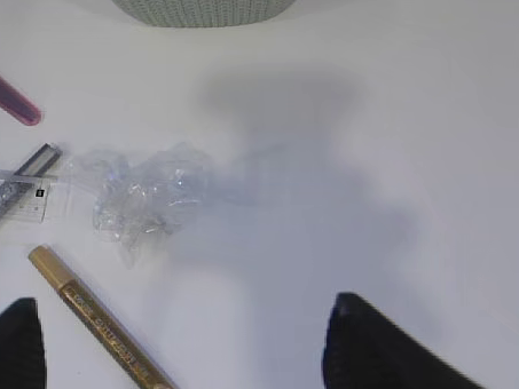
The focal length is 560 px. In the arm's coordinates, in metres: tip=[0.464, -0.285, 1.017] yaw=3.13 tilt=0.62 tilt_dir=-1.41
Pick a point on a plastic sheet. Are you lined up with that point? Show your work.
Plastic sheet: pixel (140, 193)
Where the gripper would land if lowered vertically: (220, 300)
Gap right in the image ≈ -0.052 m
Gap up in the image ≈ 0.069 m
Image right, in the arm's axes = (cos(yaw), sin(yaw)) = (cos(3.13), sin(3.13)) = (-1.000, 0.012)
Image up, in the arm's axes = (-sin(yaw), cos(yaw)) = (-0.012, -1.000)
Move = gap right · image right + gap up · image up = -0.052 · (-1.000, 0.012) + 0.069 · (-0.012, -1.000) = (0.051, -0.070) m
New position = tip + move = (0.464, -0.285) + (0.051, -0.070) = (0.515, -0.355) m
Distance to move = √(0.051² + (-0.070)²) = 0.087 m
Lined up (within 0.02 m)? 0.087 ≥ 0.02, so no
